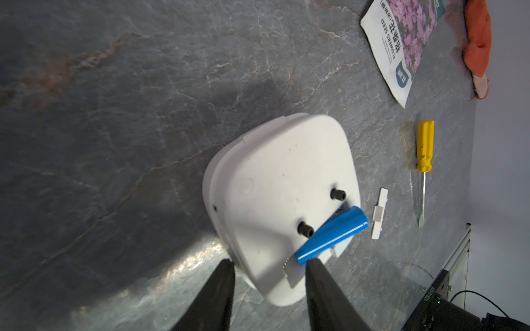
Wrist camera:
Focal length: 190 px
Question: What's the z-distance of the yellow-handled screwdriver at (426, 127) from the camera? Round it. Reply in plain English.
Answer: As far as I can tell, the yellow-handled screwdriver at (426, 127) is 25 cm from the camera.

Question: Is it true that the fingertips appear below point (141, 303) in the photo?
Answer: No.

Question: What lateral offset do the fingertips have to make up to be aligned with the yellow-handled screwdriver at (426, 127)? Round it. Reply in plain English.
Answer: The lateral move that lines the hand up with the yellow-handled screwdriver at (426, 127) is 21 cm right.

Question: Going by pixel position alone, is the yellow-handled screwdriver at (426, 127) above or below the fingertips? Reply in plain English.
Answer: In the photo, the yellow-handled screwdriver at (426, 127) is above the fingertips.

